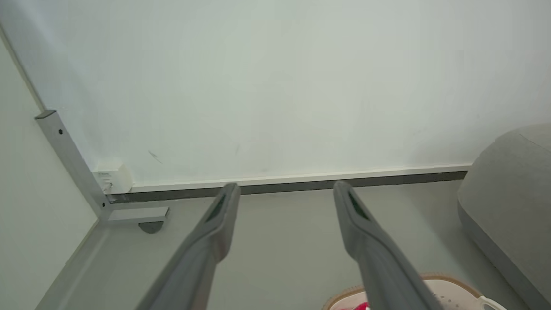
Looking at this photo, what's the depth of the spot at <188, 30>? -> about 0.572 meters
basket visible? Answer yes or no. -> yes
Estimate the distance between the camera and the spot at <483, 230>. -> about 0.520 meters
